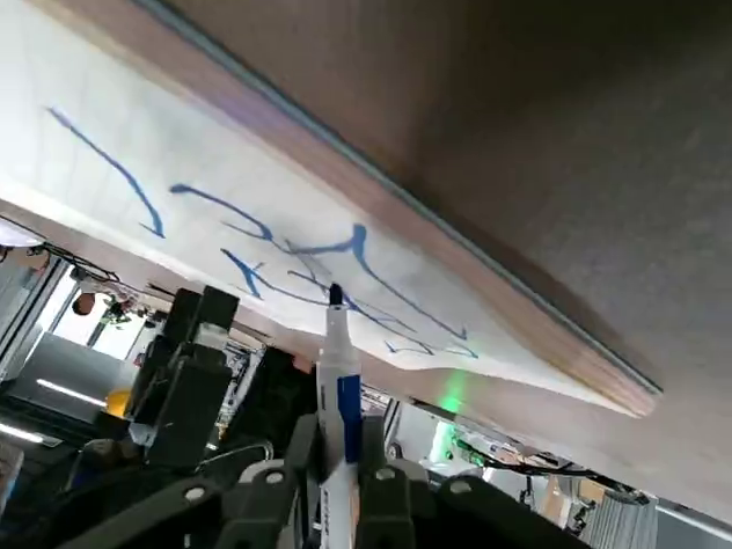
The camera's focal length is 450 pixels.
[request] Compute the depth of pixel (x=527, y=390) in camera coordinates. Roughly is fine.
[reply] 23 cm
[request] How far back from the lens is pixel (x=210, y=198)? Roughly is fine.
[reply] 11 cm
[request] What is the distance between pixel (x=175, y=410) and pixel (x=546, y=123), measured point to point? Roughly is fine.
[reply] 23 cm
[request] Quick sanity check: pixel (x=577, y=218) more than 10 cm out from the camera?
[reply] no
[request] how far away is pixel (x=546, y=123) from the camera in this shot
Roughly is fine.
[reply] 5 cm
